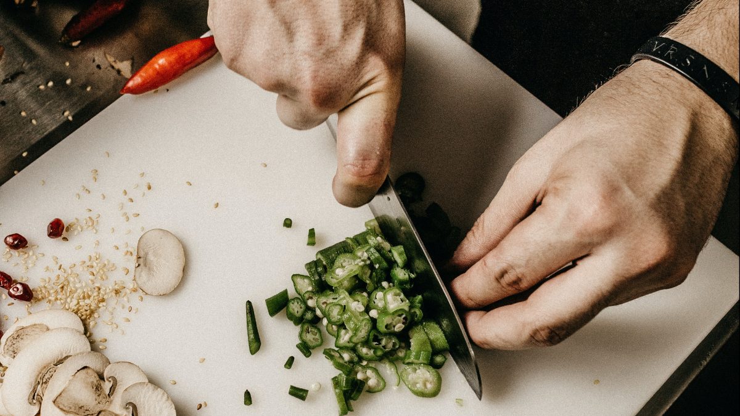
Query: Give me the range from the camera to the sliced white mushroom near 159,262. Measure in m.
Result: The sliced white mushroom near 159,262 sits about 0.397 m away.
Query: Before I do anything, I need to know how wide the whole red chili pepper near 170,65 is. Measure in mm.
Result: I'd estimate 18 mm.
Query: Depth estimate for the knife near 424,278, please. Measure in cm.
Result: Around 37.2 cm.
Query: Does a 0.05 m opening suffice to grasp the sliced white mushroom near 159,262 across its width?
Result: Yes
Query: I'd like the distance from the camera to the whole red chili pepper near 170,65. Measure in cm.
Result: Roughly 41.7 cm.
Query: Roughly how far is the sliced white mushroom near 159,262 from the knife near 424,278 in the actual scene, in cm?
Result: Estimated: 14.9 cm.
